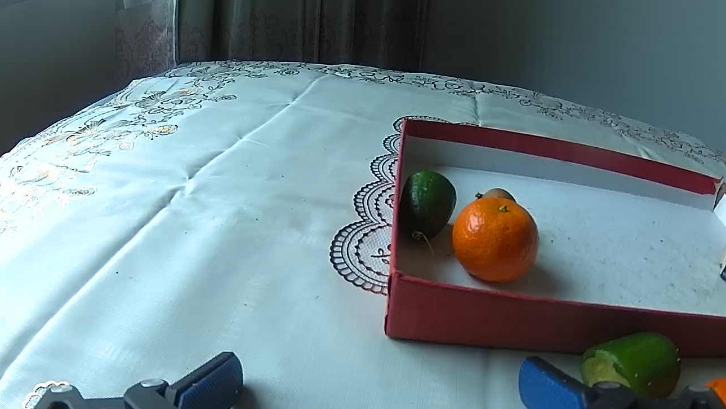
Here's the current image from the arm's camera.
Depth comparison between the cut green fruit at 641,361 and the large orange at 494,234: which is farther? the large orange
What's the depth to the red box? about 21.5 centimeters
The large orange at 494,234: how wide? about 4.2 centimeters
